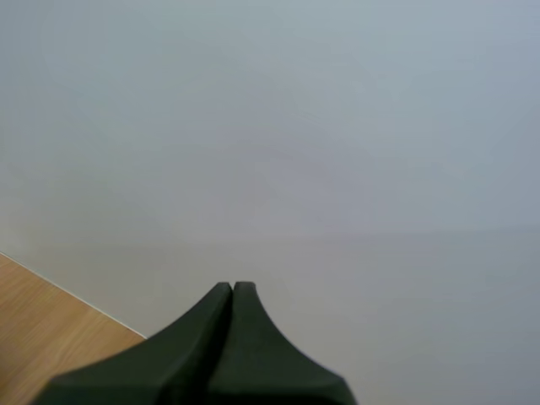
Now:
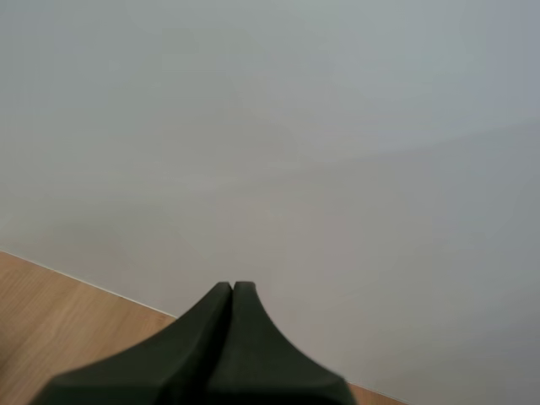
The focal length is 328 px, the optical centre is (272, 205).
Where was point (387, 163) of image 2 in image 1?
[419, 241]
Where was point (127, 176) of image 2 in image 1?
[159, 215]
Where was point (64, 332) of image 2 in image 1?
[68, 358]
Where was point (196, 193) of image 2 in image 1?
[224, 241]
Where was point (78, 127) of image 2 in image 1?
[122, 164]
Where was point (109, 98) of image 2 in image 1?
[157, 143]
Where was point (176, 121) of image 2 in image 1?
[217, 173]
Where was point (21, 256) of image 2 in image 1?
[38, 272]
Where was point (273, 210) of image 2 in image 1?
[298, 269]
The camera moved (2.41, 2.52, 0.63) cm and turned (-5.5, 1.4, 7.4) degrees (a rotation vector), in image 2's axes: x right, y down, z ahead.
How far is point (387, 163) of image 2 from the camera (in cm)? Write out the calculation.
Match in image 1: (419, 241)
Lens distortion: small
Corrected for the turn = (419, 241) rotated by (5.5, -1.4, -7.4) degrees = (410, 191)
Shift in y = 191 - 163 = 28 px
Pixels from centre = 191 - 205 = -14 px
Depth = (focal length * move down - pixels from centre * move ahead) / shift = (328 * 2.52 - (-14) * 0.63) / 28 = (826.56 - (-8.82)) / 28 = 835.38 / 28 = 29.8 cm
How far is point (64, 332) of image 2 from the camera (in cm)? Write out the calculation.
Match in image 1: (68, 358)
Lens distortion: small
Corrected for the turn = (68, 358) rotated by (5.5, -1.4, -7.4) degrees = (85, 348)
Shift in x = 85 - 64 = 21 px
Pixels from centre = 85 - 272 = -187 px
Depth = (focal length * move right - pixels from centre * move ahead) / shift = (328 * 2.41 - (-187) * 0.63) / 21 = (790.48 - (-117.81)) / 21 = 908.29 / 21 = 43.3 cm
